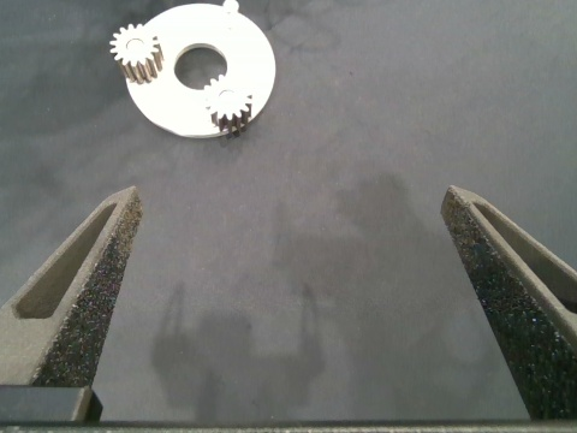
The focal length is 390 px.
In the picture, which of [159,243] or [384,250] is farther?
[384,250]

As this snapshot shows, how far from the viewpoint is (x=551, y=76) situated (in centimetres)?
40.9

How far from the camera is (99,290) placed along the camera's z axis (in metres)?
0.09

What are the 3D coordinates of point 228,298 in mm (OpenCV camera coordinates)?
(-49, 68, 317)

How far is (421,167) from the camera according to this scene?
1.203ft

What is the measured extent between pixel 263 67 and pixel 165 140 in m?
0.11

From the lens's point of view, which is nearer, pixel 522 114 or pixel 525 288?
pixel 525 288

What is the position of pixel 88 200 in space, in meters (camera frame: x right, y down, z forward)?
(-0.172, -0.014, 0.320)

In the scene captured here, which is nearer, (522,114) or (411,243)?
(411,243)

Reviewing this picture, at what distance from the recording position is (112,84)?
34.7 centimetres

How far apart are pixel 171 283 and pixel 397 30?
1.073 ft

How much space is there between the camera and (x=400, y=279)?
340mm

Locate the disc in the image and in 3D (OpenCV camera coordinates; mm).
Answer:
(256, 66), at (-30, -139, 361)

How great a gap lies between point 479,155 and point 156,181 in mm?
295

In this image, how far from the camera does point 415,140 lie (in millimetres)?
373

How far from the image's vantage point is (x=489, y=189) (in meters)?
0.37

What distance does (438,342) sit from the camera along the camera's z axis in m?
0.33

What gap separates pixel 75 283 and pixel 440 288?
31.9 centimetres
